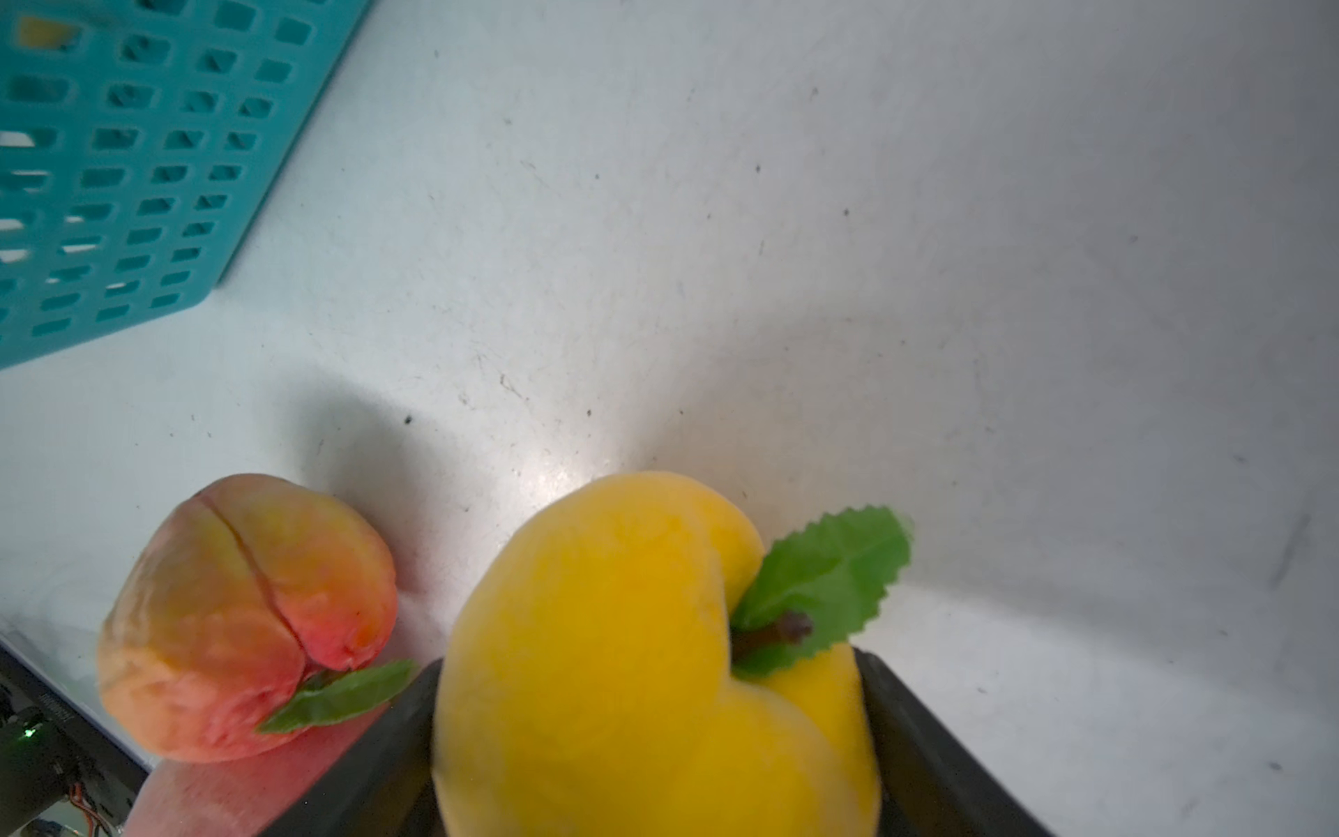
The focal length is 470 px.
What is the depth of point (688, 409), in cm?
11.5
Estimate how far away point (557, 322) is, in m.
0.12
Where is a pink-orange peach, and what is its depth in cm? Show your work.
Position in the image: (258, 594)
Opposite edges: (154, 533), (301, 681)
Size in pixels = sqrt((301 - 154)**2 + (681 - 533)**2) = 209 px
Actual size ~ 5.6 cm
Distance from the camera = focal length * actual size / size in pixels = 470 * 5.6 / 209 = 12.6 cm
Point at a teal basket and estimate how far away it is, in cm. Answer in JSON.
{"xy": [160, 97], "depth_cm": 9.7}
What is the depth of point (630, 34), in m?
0.10
